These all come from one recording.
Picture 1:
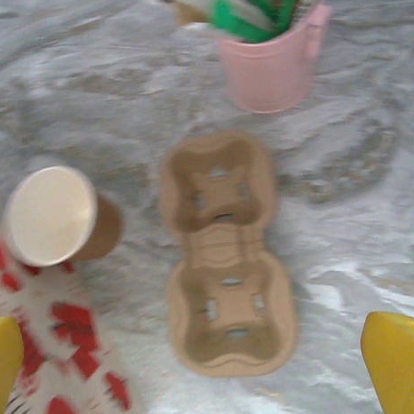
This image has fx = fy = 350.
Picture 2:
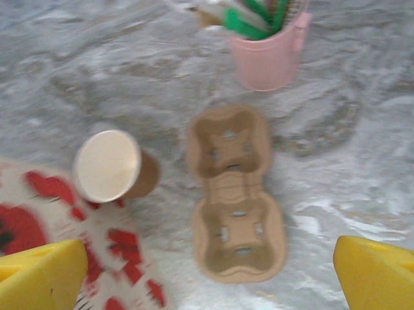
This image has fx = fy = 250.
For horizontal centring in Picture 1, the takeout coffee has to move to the right.
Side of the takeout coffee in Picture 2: left.
